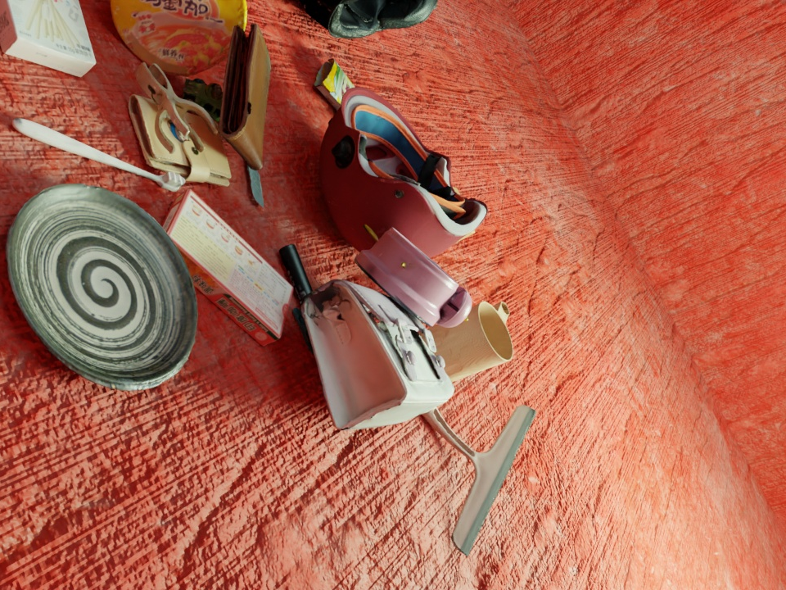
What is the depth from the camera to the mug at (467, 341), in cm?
101.6
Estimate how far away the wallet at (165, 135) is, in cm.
77.8
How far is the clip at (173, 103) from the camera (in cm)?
75.2
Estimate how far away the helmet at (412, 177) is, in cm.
97.2
